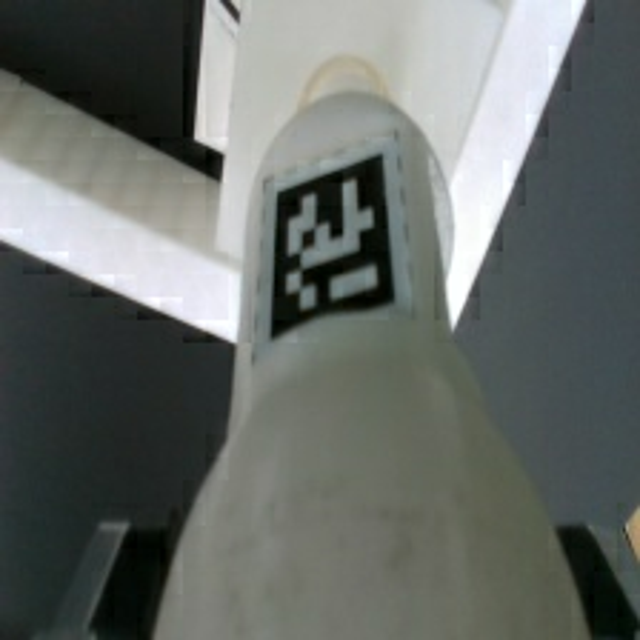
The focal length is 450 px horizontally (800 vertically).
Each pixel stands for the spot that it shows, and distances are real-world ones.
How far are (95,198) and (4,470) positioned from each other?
0.495 feet

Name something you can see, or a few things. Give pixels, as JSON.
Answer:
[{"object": "bulb", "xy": [358, 430]}]

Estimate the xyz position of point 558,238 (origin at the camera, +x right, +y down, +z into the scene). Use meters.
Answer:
(0.103, -0.019, 0.199)

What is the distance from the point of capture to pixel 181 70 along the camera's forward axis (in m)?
0.170

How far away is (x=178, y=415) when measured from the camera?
0.236 m

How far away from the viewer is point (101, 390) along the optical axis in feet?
0.750

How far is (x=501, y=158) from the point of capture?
147 millimetres

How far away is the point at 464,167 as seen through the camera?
0.148 m

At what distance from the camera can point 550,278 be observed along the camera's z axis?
8.13 inches

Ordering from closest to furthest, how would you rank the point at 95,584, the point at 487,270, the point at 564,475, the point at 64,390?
the point at 95,584 → the point at 487,270 → the point at 64,390 → the point at 564,475

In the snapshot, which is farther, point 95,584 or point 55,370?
point 55,370

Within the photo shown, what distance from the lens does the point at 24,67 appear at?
169 mm

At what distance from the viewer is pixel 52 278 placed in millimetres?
204

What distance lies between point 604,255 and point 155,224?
19.0 centimetres

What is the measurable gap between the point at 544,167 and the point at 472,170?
5.7 centimetres

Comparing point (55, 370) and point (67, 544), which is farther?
point (67, 544)

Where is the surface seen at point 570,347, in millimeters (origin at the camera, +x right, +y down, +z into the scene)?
(120, 9, 221)

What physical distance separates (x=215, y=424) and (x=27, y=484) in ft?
0.369
